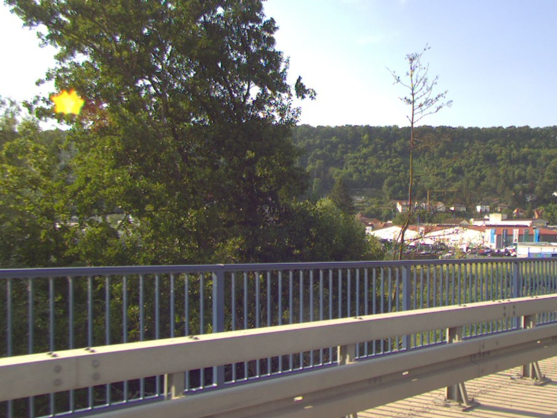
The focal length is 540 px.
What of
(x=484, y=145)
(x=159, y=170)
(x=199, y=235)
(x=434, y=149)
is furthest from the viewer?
(x=484, y=145)

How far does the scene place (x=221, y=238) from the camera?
16.6 metres

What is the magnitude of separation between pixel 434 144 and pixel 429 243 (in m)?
3.75

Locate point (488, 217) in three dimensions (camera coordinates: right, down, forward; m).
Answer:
(8.18, 0.33, 20.73)

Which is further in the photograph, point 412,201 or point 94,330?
point 412,201

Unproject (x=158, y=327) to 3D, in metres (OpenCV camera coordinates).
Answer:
(-3.18, 3.04, 14.34)

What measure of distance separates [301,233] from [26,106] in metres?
9.08

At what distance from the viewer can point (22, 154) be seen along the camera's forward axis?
19.0 meters

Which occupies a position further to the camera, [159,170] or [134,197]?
[159,170]

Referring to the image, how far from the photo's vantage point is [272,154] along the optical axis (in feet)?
56.7

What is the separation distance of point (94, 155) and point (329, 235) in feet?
26.3

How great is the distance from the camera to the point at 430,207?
67.4 ft

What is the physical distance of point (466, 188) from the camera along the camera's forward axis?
21723 millimetres

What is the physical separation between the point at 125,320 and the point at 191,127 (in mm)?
8227

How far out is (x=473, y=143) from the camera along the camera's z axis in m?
22.5

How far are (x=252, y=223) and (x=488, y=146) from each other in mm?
10624

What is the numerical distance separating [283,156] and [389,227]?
5.98 m

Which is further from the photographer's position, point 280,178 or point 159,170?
point 280,178

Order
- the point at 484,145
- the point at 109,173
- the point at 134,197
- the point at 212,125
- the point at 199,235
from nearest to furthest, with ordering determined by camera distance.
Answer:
the point at 109,173 < the point at 134,197 < the point at 199,235 < the point at 212,125 < the point at 484,145

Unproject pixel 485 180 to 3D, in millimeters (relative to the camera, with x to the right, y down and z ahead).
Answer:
(8121, -1048, 20925)

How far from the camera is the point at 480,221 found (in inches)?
874

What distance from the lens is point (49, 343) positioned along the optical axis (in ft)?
41.5

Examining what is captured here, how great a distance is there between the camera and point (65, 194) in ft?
46.5
